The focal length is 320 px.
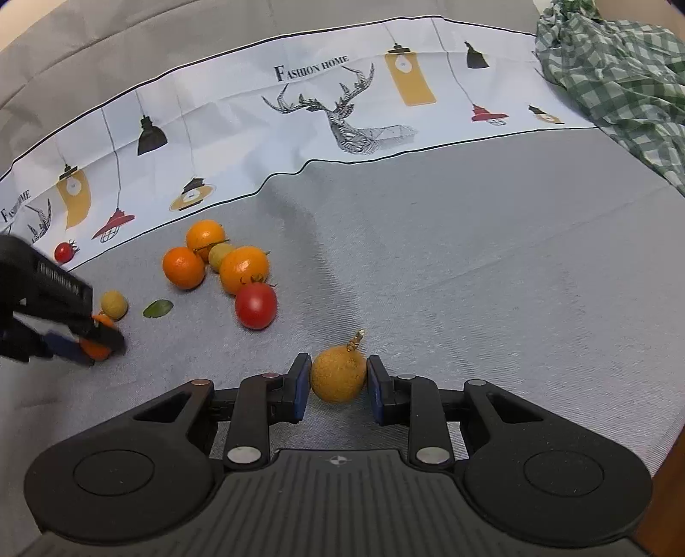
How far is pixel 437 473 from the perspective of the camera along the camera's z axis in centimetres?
5.1

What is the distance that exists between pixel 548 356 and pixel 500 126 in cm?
39.8

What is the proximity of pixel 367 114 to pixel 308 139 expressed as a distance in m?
0.118

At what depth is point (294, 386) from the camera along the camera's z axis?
0.338ft

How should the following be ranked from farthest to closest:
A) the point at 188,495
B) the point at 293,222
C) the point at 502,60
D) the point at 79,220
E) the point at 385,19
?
the point at 502,60 → the point at 385,19 → the point at 79,220 → the point at 293,222 → the point at 188,495

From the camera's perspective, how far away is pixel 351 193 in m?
0.301

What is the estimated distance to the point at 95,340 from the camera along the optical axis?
18.8 centimetres

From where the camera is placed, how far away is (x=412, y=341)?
0.189m

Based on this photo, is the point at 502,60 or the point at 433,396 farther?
the point at 502,60

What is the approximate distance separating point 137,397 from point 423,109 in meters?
0.523

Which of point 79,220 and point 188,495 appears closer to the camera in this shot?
point 188,495

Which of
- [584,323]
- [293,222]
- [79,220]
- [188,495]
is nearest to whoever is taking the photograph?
[188,495]

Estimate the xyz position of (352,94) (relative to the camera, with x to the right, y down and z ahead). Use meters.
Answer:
(0.019, -0.301, 0.437)

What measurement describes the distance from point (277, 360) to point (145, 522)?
0.160 meters

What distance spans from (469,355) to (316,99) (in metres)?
0.434

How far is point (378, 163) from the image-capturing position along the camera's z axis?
35.4cm

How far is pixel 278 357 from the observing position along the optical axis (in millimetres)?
195

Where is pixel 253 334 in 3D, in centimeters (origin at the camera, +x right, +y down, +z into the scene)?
(-5.9, 3.2, 21.0)

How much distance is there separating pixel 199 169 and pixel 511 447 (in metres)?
0.475

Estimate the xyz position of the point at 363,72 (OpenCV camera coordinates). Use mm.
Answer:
(37, -348, 438)

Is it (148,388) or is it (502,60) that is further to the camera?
(502,60)

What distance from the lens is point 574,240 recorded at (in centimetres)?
23.3

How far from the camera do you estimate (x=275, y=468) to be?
5.3 centimetres
